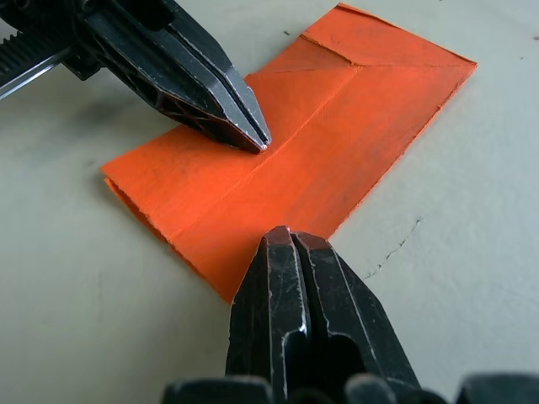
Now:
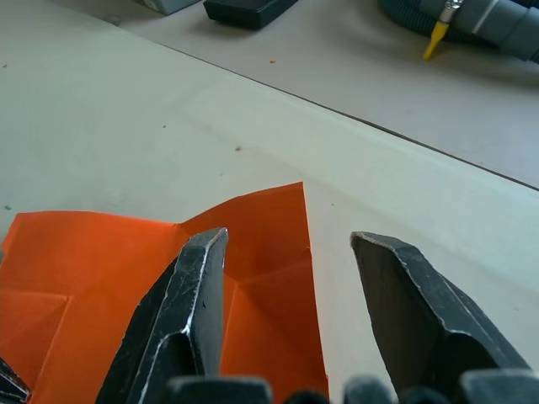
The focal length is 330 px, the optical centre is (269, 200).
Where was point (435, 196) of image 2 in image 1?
out of view
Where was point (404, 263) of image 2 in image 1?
on the gripper
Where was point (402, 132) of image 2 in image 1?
out of view
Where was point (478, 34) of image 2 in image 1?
out of view
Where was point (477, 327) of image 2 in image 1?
on the gripper
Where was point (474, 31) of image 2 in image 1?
out of view
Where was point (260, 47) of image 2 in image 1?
out of view
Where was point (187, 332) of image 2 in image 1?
on the gripper
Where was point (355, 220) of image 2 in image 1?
out of view
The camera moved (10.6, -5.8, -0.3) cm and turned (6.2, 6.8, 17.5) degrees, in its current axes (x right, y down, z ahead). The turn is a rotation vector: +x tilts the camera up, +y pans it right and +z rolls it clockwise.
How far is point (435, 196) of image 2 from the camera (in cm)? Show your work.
In image 1: out of view, so can't triangulate
Estimated depth ~ 14.8 cm
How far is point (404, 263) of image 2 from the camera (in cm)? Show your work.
In image 1: it moves with the camera, so can't triangulate
Estimated depth ~ 7.2 cm
